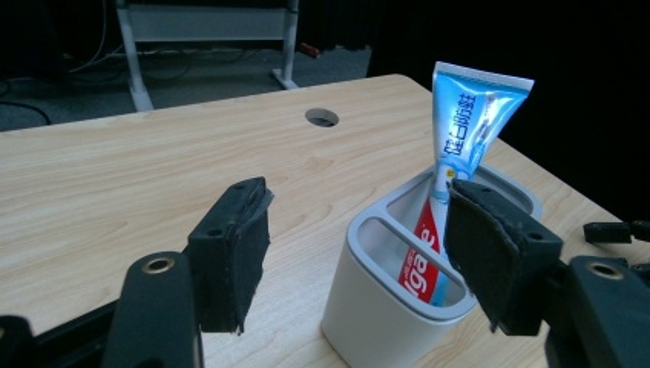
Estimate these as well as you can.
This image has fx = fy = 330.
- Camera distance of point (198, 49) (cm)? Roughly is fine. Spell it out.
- one hundred ninety-four centimetres
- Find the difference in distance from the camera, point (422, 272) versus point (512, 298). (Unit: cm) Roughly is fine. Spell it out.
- fifteen centimetres
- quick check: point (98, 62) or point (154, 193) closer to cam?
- point (154, 193)
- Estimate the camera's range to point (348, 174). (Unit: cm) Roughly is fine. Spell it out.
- forty centimetres
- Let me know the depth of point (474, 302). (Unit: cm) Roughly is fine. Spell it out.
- seventeen centimetres
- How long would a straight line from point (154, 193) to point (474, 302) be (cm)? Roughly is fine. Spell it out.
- thirty centimetres
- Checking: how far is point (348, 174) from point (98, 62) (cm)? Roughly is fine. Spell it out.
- one hundred seventy-nine centimetres
